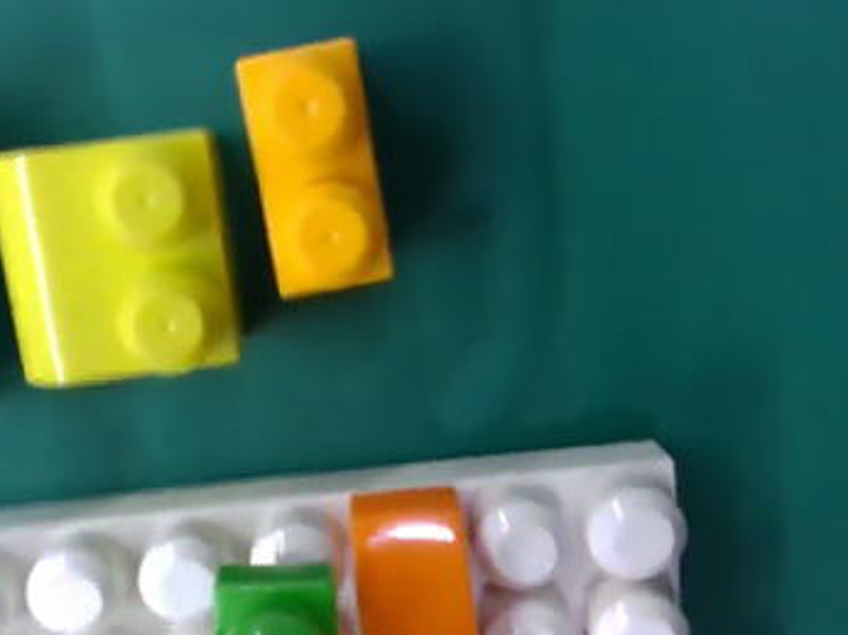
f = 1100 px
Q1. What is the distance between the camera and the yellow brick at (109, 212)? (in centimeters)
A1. ~27.6 centimeters

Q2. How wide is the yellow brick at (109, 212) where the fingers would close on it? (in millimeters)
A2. ~60 millimeters

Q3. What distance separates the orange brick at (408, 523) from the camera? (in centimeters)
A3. ~31.1 centimeters

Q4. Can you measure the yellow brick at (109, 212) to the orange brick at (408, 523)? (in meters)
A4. ~0.119 meters

